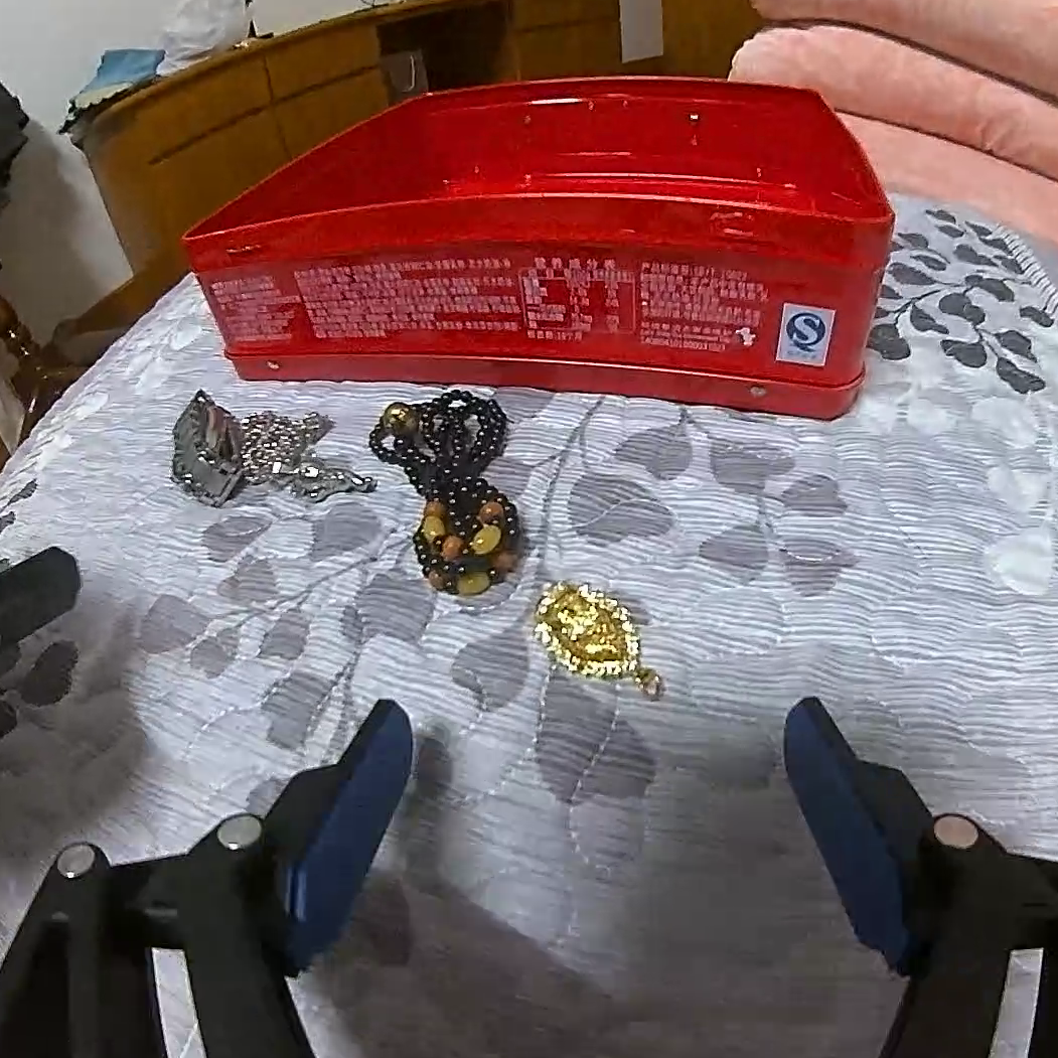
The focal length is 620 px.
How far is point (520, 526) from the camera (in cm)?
16.4
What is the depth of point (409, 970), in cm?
9.7
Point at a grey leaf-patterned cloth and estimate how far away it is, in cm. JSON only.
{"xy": [598, 977], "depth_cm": 9.6}
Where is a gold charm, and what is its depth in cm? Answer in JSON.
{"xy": [587, 627], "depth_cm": 13.8}
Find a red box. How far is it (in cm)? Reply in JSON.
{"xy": [688, 242], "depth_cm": 14.7}
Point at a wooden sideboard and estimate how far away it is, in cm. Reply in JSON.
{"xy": [190, 142], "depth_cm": 97.3}
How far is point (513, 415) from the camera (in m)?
0.19
